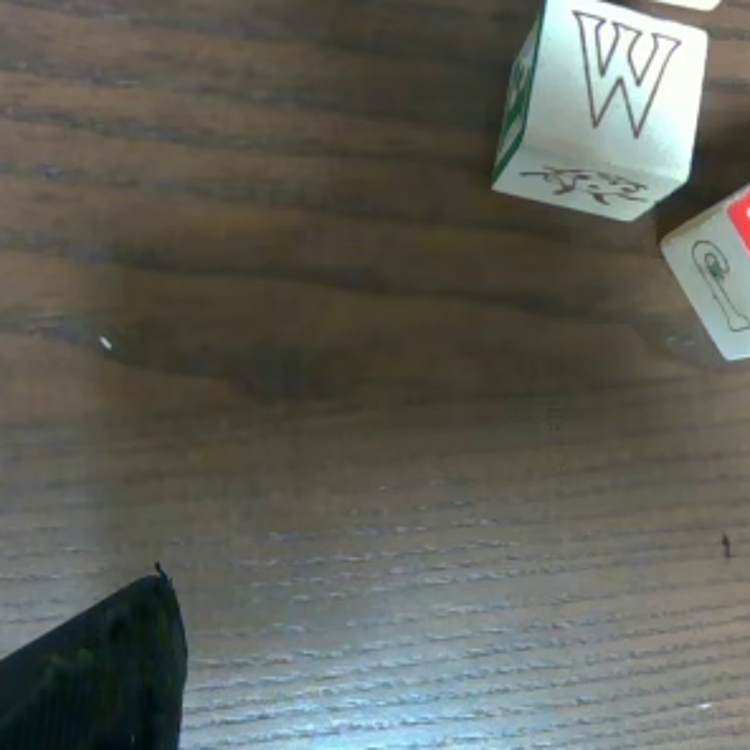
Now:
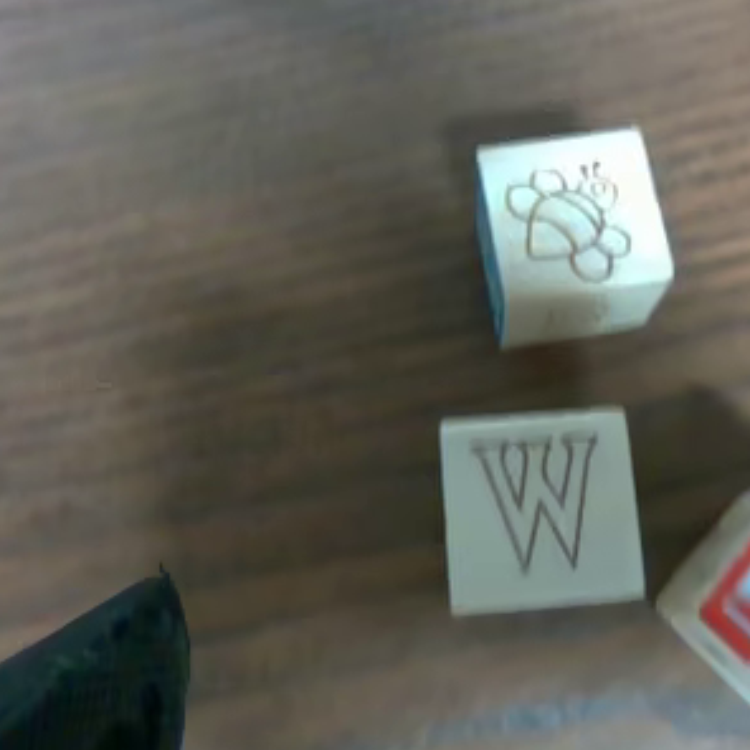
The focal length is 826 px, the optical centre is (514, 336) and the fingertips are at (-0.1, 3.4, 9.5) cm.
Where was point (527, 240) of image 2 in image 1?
out of view
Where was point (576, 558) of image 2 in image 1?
[639, 131]
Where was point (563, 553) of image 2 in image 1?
[629, 123]
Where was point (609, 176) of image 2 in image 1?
out of view
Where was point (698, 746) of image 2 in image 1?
[663, 366]
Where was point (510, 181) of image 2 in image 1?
out of view
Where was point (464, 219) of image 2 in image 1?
out of view
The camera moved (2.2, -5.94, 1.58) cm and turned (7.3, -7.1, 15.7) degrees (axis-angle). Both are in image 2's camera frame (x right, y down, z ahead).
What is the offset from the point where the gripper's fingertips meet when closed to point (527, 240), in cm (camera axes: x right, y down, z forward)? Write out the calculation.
Same point in image 1: out of view, so can't triangulate
Depth: about 14.4 cm
Right of the camera = (x - centre x) * depth / focal length = (527 - 514) * 14.4 / 826 = 0.2 cm
Down from the camera = (y - centre y) * depth / focal length = (240 - 336) * 14.4 / 826 = -1.7 cm
Offset = (right, down, depth) - fingertips = (0.2, -1.7, 14.4) - (-0.1, 3.4, 9.5) = (0.3, -5.1, 4.9) cm
Between the fingers? no
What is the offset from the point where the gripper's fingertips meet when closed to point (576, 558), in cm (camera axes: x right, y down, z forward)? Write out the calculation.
Same point in image 1: (639, 131)
Lens distortion: small
Corrected for the turn = (639, 131) rotated by (-7.3, 7.1, -15.7) degrees = (694, 196)
Disparity in y = 196 - 558 = -362 px
Pixels from centre = 196 - 336 = -140 px
Depth = (focal length * move down - pixels from centre * move ahead) / disparity = (826 * (-5.94) - (-140) * 1.58) / (-362) = (-4906.44 - (-221.2)) / (-362) = -4685.24 / (-362) = 12.9 cm
Right of the camera = (x - centre x) * depth / focal length = (576 - 514) * 12.9 / 826 = 1.0 cm
Down from the camera = (y - centre y) * depth / focal length = (558 - 336) * 12.9 / 826 = 3.5 cm
Offset = (right, down, depth) - fingertips = (1.0, 3.5, 12.9) - (-0.1, 3.4, 9.5) = (1.1, 0.1, 3.4) cm
Between the fingers? no
